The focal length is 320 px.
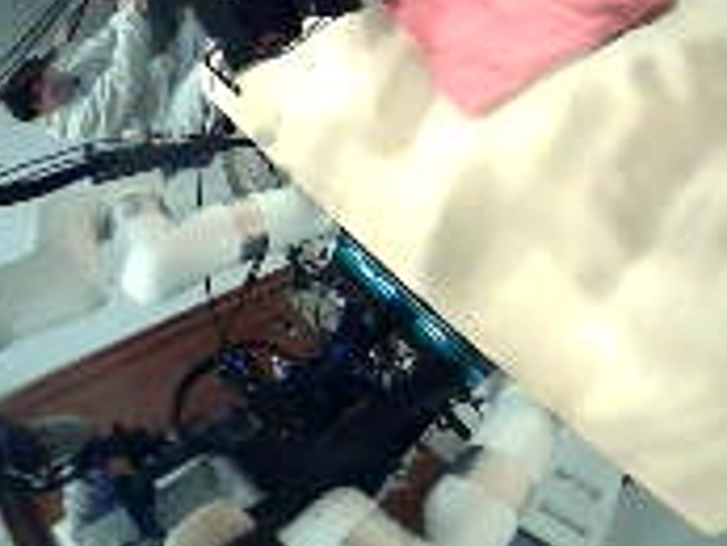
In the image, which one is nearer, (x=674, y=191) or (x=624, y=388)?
(x=674, y=191)

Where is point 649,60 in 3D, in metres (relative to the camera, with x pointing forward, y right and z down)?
(0.129, 0.192, -0.140)

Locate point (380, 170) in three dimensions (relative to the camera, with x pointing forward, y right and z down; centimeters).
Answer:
(35.0, 1.8, -11.7)

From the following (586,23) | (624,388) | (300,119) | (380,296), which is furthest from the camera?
(380,296)

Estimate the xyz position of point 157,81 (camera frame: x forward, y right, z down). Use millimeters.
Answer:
(1122, -948, -804)

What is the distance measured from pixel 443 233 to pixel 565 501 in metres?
1.12

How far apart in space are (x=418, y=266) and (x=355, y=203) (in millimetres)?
117

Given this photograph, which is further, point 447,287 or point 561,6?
point 447,287

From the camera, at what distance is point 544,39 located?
159mm

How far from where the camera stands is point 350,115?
34.8 centimetres

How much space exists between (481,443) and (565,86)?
354mm

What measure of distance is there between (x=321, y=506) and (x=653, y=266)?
34.0 cm

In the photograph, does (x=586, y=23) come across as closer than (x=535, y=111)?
Yes

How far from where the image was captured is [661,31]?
0.11 meters

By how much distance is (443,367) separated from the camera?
0.49 metres

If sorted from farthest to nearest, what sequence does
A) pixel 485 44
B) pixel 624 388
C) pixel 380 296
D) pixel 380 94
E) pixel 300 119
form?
pixel 380 296 → pixel 300 119 → pixel 380 94 → pixel 624 388 → pixel 485 44

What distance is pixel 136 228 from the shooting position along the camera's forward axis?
350 mm

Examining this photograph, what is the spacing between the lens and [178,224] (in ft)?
1.25

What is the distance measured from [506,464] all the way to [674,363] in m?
0.18

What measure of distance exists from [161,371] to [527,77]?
1.78 metres

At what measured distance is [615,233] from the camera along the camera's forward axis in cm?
19.9

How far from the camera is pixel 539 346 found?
0.29 m

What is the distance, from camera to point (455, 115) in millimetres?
257
